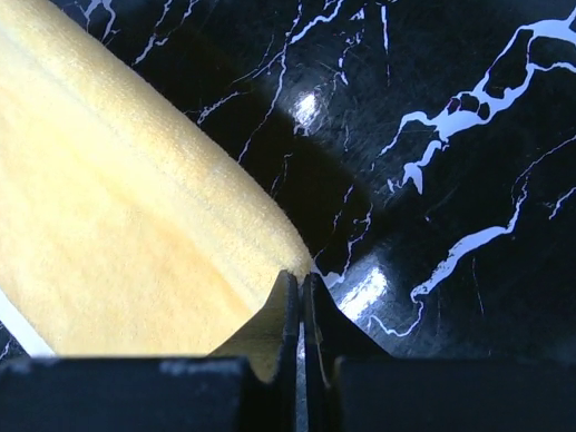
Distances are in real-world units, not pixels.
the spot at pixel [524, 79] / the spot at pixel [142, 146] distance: 0.141 m.
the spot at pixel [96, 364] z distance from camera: 0.034 m.
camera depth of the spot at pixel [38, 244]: 0.252 m.
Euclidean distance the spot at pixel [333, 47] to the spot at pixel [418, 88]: 0.041 m.
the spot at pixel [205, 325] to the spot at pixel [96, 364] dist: 0.176 m.
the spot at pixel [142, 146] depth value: 0.151 m.
